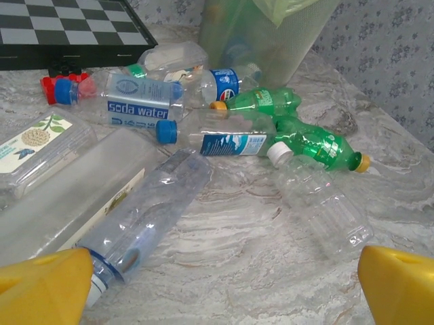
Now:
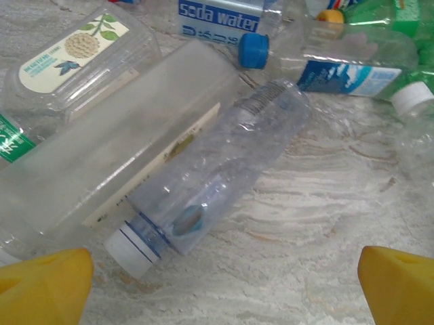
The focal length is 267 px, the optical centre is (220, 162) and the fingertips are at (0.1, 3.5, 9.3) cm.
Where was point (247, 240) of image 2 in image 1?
[177, 269]
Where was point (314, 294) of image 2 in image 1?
[234, 301]
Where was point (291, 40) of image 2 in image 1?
[192, 123]
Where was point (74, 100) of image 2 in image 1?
[30, 176]
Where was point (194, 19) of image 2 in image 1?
[120, 113]
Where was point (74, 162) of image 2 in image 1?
[29, 225]
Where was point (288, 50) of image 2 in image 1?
[190, 129]
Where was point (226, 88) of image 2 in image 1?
[148, 158]
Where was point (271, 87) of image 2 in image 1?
[180, 154]
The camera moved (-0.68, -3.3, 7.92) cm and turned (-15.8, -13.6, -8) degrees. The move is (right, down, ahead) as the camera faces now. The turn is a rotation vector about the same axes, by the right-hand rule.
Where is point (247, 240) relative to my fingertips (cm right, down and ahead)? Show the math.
In image 1: (177, 269)
Lens distortion: small
Corrected for the turn = (177, 269) rotated by (15.8, 13.6, 8) degrees = (233, 187)
Parallax in y = 187 - 240 = -53 px
Pixels from centre = 187 - 162 = 25 px
Depth = (focal length × move down - pixels from centre × move ahead) / parallax = (267 × (-3.3) - 25 × 7.92) / (-53) = (-881.1 - 198) / (-53) = -1079.1 / (-53) = 20.4 cm
Right of the camera = (x - centre x) × depth / focal length = (247 - 220) × 20.4 / 267 = 2.1 cm
Down from the camera = (y - centre y) × depth / focal length = (240 - 162) × 20.4 / 267 = 6.0 cm
Offset = (right, down, depth) - fingertips = (2.1, 6.0, 20.4) - (0.1, 3.5, 9.3) = (2.0, 2.5, 11.1) cm
Between the fingers? no
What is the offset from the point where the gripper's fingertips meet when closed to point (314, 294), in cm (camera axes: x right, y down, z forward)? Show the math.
In image 1: (234, 301)
Lens distortion: small
Corrected for the turn = (234, 301) rotated by (15.8, 13.6, 8) degrees = (281, 225)
Parallax in y = 225 - 294 = -69 px
Pixels from centre = 225 - 162 = 63 px
Depth = (focal length × move down - pixels from centre × move ahead) / parallax = (267 × (-3.3) - 63 × 7.92) / (-69) = (-881.1 - 498.96) / (-69) = -1380.06 / (-69) = 20.0 cm
Right of the camera = (x - centre x) × depth / focal length = (314 - 220) × 20.0 / 267 = 7.0 cm
Down from the camera = (y - centre y) × depth / focal length = (294 - 162) × 20.0 / 267 = 9.9 cm
Offset = (right, down, depth) - fingertips = (7.0, 9.9, 20.0) - (0.1, 3.5, 9.3) = (6.9, 6.4, 10.7) cm
Between the fingers? no
